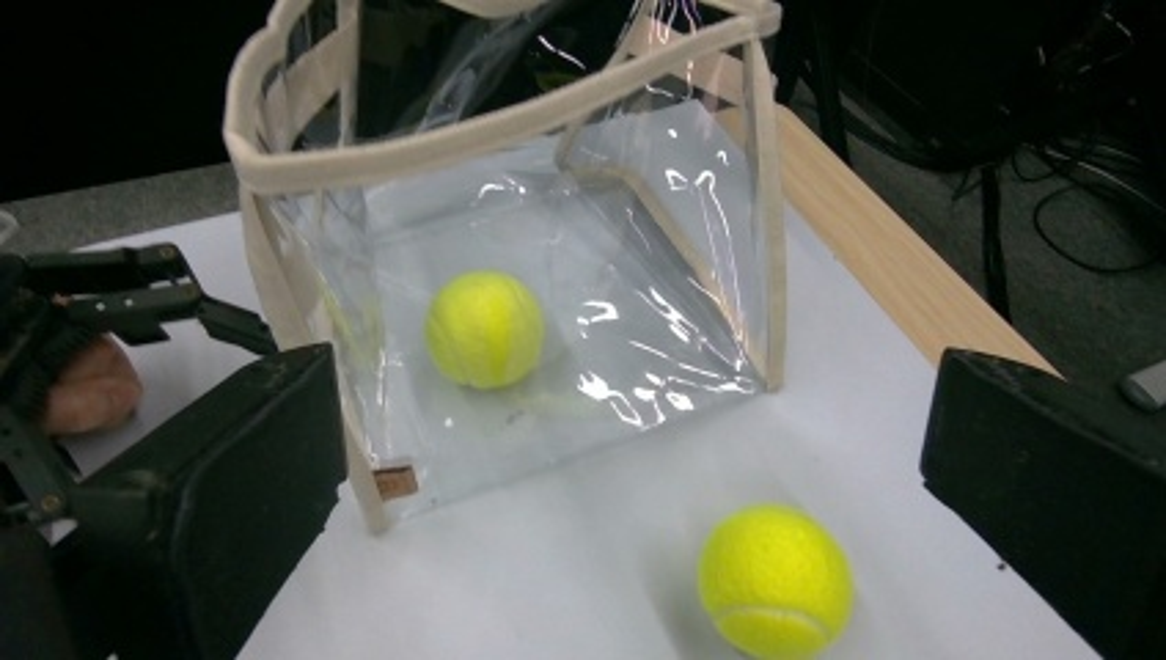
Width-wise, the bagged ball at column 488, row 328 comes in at 2.5 inches.
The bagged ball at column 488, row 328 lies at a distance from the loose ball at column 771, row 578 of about 7.0 inches.
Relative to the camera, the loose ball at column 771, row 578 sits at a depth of 9.7 inches.
